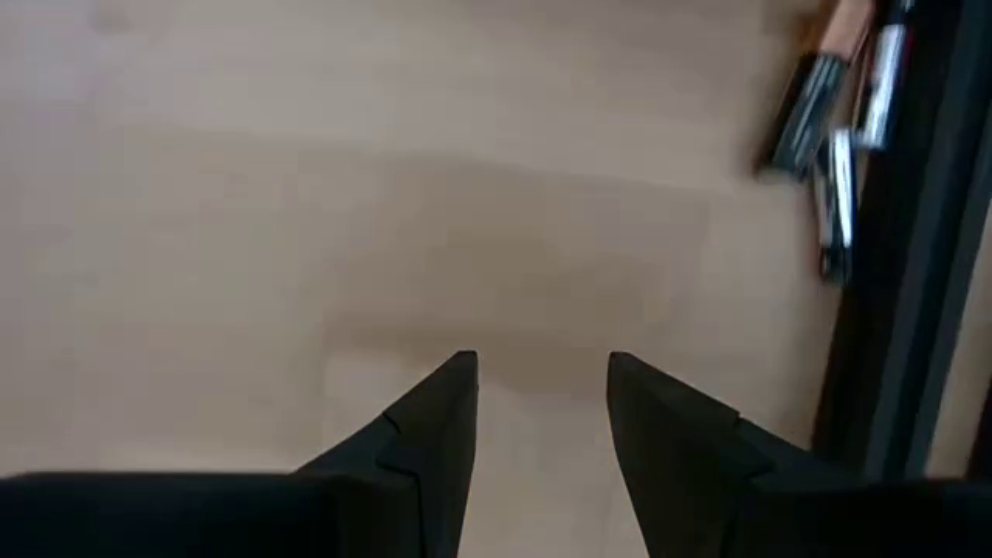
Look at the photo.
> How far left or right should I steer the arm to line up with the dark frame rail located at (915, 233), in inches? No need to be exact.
4 in right
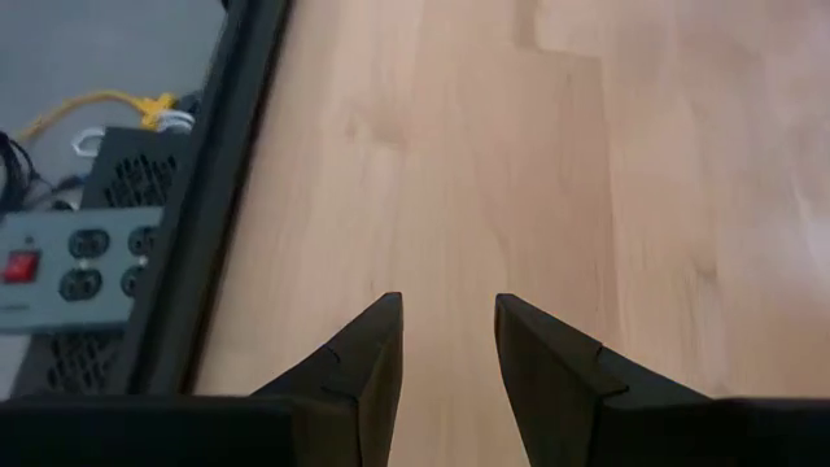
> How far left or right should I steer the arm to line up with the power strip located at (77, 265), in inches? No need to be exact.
5 in left
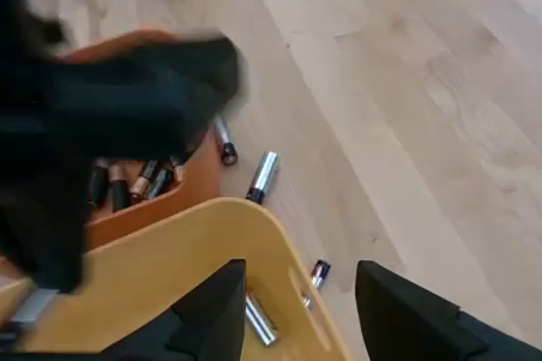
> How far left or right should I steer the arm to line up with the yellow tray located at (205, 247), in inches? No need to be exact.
2 in left
